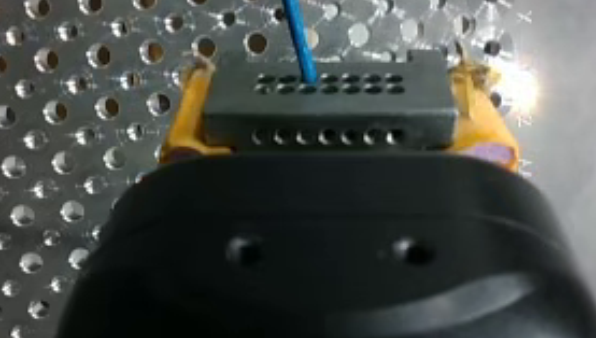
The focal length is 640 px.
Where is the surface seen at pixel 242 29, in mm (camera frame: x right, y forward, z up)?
(-21, 246, 53)

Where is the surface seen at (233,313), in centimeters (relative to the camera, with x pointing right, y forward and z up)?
(-0.7, 7.1, -1.6)

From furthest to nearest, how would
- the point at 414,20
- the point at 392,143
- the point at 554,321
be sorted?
the point at 414,20
the point at 392,143
the point at 554,321

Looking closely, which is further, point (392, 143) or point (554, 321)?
point (392, 143)

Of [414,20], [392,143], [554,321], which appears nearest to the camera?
[554,321]

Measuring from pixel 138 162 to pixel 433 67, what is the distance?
0.158 meters

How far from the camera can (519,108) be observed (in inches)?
9.95

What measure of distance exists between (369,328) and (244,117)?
6.0 centimetres

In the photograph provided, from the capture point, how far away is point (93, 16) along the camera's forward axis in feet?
0.805

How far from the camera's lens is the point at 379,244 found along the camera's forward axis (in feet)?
0.255

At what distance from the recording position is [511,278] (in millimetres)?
74

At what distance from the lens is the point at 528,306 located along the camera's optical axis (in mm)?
73

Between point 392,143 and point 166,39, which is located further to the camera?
point 166,39

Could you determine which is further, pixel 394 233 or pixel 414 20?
pixel 414 20

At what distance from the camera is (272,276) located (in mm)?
74

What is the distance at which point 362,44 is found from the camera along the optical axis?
24.8cm

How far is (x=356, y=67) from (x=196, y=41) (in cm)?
13.1

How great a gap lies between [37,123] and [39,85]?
1.5 centimetres

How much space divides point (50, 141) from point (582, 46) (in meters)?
0.210

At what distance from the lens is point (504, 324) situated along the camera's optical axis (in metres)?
0.071

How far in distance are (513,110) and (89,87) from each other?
0.166 meters

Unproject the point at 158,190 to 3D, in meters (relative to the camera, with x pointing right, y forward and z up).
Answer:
(-0.020, 0.090, -0.003)

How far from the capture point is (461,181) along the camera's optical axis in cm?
8.8
